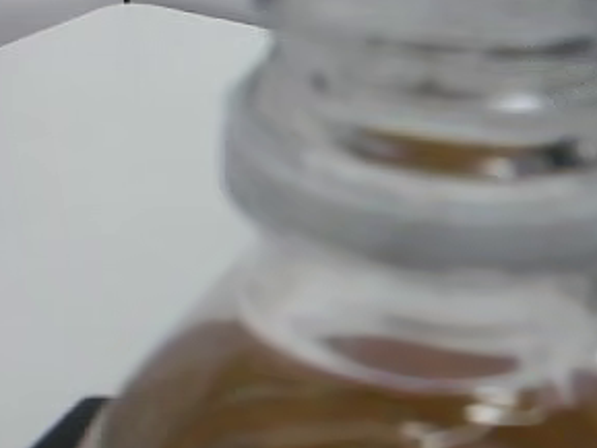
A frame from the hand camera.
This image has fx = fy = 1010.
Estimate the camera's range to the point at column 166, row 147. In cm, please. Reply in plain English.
Roughly 42.5 cm from the viewpoint.
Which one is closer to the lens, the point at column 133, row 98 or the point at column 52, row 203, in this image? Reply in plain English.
The point at column 52, row 203 is nearer.
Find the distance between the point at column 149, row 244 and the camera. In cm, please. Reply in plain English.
Somewhere near 35.6 cm.
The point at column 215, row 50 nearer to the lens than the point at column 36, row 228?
no
